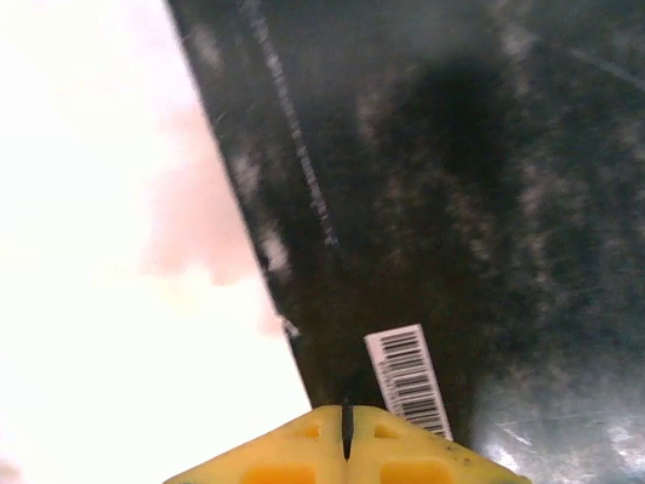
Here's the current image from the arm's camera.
The direct distance between the dark book seen at column 503, row 199 and the point at column 517, row 83 works out to 2.1 centimeters.
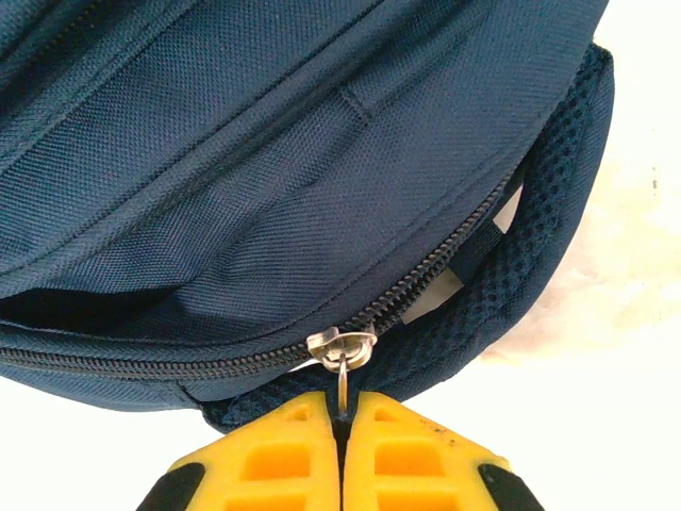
The direct distance between the point at column 342, row 166 and the point at column 441, row 433 works out to 5.4 centimeters.
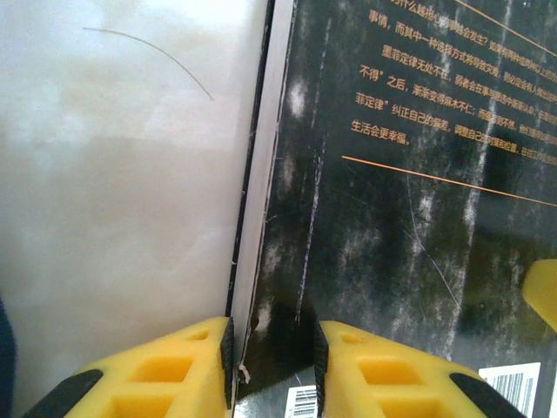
The direct distance between the point at column 410, row 247 and the book seen at column 392, row 219 works out to 1.2 centimeters.
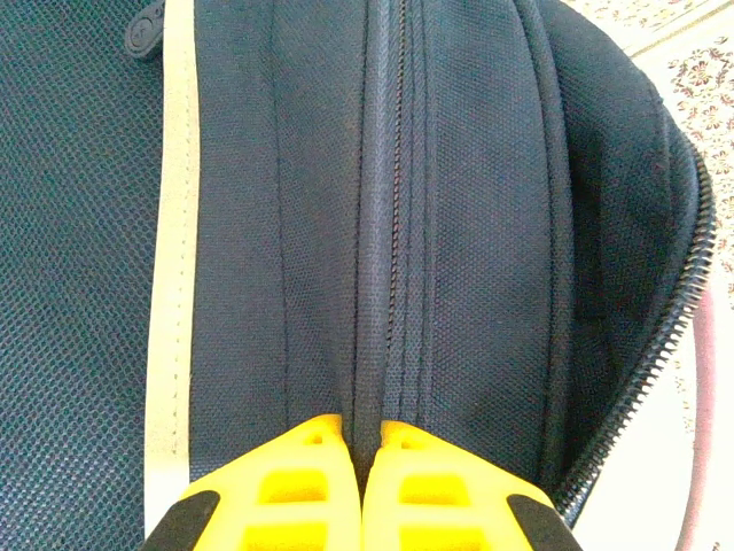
The direct distance between the point at column 248, row 460 and the point at column 690, row 107 works out to 74.6 centimeters.
